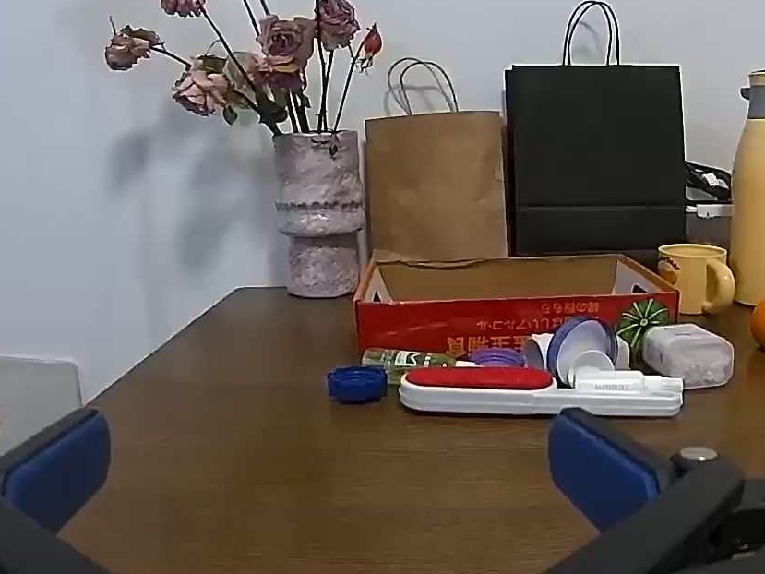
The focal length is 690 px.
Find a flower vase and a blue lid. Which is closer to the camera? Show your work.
Flower vase: pixel (317, 168), depth ≈ 97.7 cm
Blue lid: pixel (348, 385), depth ≈ 59.5 cm
Depths: 59.5 < 97.7
Closer: blue lid
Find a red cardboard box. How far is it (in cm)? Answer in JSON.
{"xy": [456, 310], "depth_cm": 67.1}
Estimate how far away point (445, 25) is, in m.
1.036
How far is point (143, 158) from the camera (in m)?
1.155
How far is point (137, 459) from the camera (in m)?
0.502
